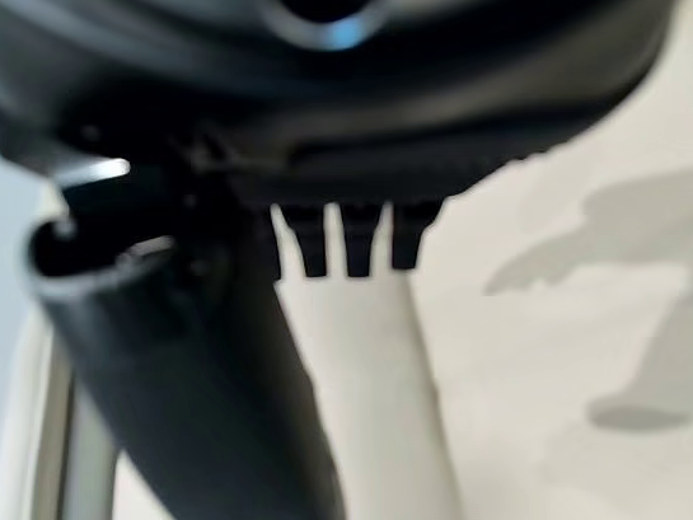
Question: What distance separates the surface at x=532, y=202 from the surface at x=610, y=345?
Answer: 4 in.

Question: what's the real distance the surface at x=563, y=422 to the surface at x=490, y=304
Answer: 4 in.

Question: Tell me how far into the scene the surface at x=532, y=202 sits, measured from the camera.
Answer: 11 in.

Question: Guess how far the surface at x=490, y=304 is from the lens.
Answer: 13 in.

